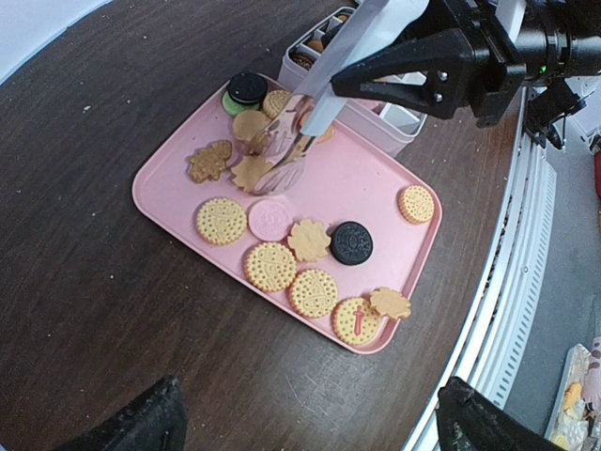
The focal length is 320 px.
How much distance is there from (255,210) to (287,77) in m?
0.168

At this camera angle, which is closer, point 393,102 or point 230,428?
point 393,102

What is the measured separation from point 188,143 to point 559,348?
617mm

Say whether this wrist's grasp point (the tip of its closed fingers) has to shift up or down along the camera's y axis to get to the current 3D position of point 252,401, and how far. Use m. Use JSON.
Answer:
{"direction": "down", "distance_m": 0.102}

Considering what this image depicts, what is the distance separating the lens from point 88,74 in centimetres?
30.7

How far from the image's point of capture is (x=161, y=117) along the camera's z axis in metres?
0.319

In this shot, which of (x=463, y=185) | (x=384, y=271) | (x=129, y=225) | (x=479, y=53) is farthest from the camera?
(x=463, y=185)

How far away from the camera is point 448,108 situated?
0.173 meters

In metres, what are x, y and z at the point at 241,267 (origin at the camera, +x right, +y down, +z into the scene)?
(-0.063, 0.030, 0.294)

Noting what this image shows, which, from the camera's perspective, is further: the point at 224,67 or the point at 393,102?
the point at 224,67

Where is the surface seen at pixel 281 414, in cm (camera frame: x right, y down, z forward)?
(-2.6, 17.1, 26.8)

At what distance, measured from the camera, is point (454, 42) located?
13.0 centimetres

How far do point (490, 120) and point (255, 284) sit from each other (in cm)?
23.2

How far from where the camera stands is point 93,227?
26.7 centimetres

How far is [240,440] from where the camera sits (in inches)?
9.86

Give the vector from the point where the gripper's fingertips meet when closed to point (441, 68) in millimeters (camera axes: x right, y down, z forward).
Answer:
(68, -140, 46)

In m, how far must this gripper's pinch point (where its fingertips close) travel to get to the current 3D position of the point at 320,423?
0.224

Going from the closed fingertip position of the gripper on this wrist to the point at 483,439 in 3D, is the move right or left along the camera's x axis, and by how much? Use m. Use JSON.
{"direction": "right", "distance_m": 0.044}

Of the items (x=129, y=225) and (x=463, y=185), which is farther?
(x=463, y=185)

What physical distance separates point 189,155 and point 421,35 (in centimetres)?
25.0

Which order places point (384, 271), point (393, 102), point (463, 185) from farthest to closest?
point (463, 185)
point (384, 271)
point (393, 102)

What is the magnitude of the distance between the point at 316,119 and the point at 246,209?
140 mm

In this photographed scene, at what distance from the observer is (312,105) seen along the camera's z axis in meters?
0.194

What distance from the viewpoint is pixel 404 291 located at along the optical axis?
334 millimetres

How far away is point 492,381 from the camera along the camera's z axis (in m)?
0.336

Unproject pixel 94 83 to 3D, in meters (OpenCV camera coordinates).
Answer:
(-0.272, -0.193, 0.306)

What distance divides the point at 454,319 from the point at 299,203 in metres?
0.232
